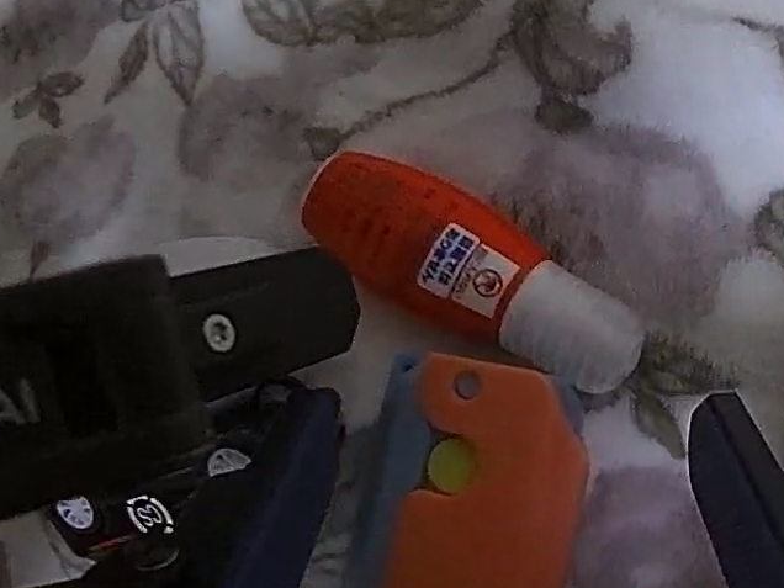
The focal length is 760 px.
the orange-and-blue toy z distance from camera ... 13 cm
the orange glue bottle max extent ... 8 cm
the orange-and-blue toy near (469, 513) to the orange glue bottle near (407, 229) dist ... 6 cm
